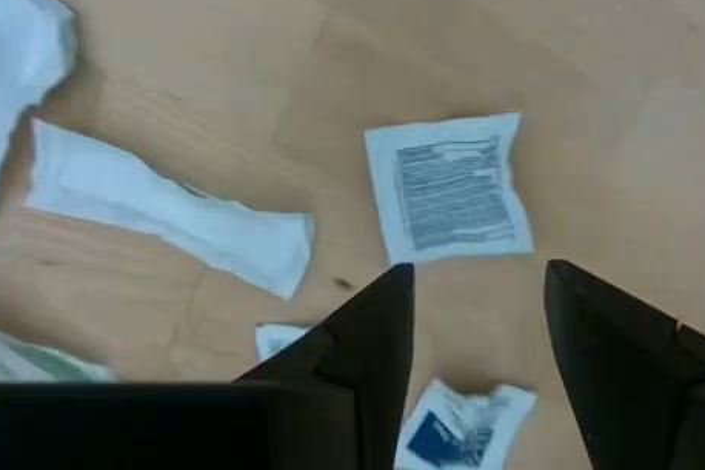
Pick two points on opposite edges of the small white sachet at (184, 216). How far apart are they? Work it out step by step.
Real size ≈ 8.9 cm
Opposite edges: (34, 164), (308, 260)
Apparent size = sqrt((308 - 34)^2 + (260 - 164)^2) = 290 px
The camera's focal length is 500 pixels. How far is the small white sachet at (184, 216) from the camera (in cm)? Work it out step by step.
Distance = focal length * real size / apparent size = 500 * 8.9 / 290 = 15.3 cm
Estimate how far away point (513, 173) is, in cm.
16.6
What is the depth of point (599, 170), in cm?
16.8
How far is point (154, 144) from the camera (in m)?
0.155
